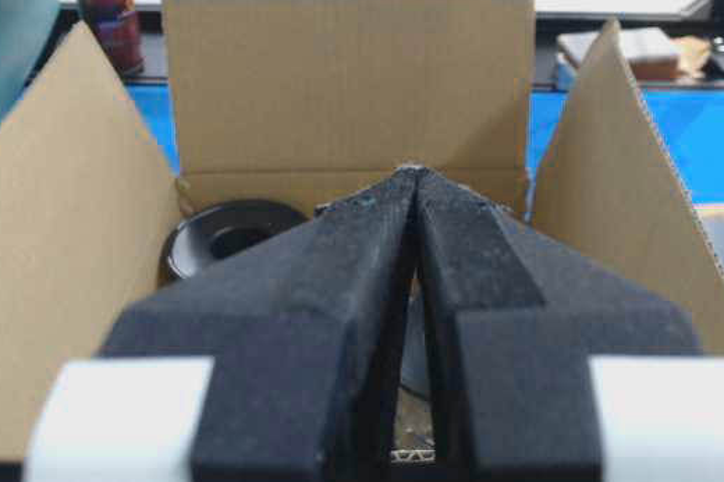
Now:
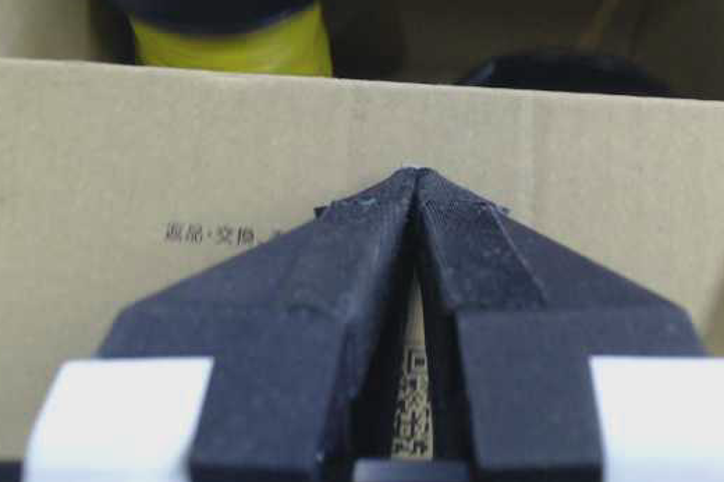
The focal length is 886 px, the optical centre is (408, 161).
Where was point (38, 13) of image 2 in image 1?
[133, 296]
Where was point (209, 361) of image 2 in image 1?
on the gripper
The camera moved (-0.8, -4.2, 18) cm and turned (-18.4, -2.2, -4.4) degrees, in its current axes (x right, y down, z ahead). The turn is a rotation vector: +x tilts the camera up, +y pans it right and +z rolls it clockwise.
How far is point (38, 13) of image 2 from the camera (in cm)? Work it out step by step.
Same point in image 1: (133, 296)
Lens distortion: small
Corrected for the turn = (133, 296) rotated by (18.4, 2.2, 4.4) degrees = (170, -11)
Parallax in x = 170 - 38 = 132 px
Pixels from centre = 170 - 408 = -238 px
Depth = (focal length · move right - pixels from centre · move ahead) / parallax = (886 · (-0.8) - (-238) · 18) / 132 = (-708.8 - (-4284)) / 132 = 3575.2 / 132 = 27.1 cm
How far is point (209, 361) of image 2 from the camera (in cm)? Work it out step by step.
Same point in image 1: it moves with the camera, so can't triangulate
Estimated depth ≈ 7.0 cm
